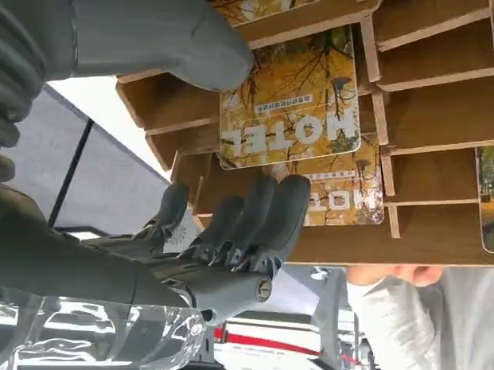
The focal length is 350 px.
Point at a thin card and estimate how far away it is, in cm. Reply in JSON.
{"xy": [289, 114], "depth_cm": 12.7}
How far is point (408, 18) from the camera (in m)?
0.11
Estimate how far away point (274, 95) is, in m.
0.13
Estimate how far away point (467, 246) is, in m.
0.15
